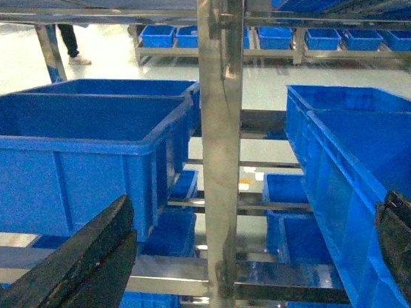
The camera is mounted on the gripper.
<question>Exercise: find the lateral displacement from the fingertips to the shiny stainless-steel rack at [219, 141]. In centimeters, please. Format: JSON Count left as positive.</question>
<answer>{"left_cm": 2.1}</answer>
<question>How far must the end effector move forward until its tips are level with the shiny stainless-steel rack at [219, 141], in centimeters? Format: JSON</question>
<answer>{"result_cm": 18.1}</answer>
